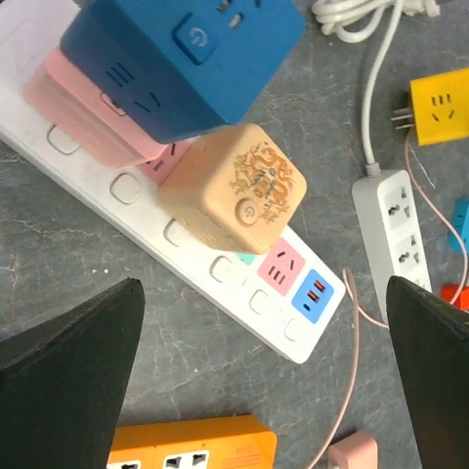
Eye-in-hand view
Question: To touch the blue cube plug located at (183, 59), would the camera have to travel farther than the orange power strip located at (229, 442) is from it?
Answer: No.

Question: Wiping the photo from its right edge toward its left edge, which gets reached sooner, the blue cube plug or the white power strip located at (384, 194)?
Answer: The white power strip.

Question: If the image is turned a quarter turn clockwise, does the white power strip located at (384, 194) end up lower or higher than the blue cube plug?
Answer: Lower.

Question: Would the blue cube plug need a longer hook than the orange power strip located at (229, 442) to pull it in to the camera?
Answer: No.

